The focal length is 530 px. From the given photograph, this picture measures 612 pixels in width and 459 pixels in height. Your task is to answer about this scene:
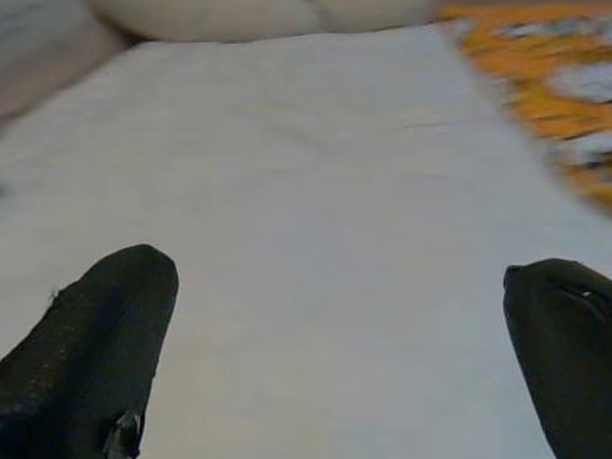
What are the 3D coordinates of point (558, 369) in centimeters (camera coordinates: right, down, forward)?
(4.0, 2.2, 8.2)

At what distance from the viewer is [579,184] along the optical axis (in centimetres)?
50.1

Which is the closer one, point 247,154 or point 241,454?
point 241,454

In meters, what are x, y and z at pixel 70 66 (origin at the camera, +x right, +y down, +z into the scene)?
(-0.429, -0.297, 0.953)

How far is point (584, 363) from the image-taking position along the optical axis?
2.99 inches

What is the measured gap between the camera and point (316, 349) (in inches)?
14.00

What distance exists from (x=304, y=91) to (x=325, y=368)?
56.3cm

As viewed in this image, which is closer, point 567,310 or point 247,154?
point 567,310

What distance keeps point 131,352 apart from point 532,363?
0.066m

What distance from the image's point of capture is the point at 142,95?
0.845 m

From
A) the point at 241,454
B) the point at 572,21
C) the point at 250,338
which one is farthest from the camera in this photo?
the point at 572,21

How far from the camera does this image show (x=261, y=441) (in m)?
0.297

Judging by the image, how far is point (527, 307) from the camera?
0.091 m

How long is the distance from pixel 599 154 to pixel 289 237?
32.3 cm

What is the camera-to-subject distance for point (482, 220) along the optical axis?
47.6cm

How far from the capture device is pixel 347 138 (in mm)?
651

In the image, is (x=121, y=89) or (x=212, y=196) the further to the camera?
(x=121, y=89)

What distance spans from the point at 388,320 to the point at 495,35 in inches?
29.60

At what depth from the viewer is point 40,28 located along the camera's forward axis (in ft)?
2.980

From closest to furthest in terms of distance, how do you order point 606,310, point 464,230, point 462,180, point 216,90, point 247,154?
point 606,310, point 464,230, point 462,180, point 247,154, point 216,90

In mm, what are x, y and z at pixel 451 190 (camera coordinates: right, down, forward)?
(144, -38, 522)

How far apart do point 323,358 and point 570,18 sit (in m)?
0.955
